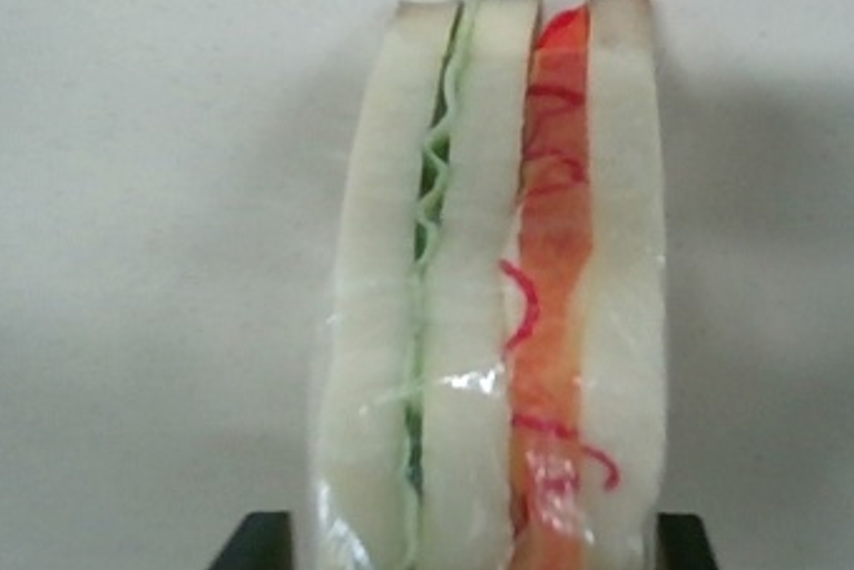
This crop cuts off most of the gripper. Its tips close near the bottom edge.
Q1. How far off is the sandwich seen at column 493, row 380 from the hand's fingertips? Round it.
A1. 5 centimetres

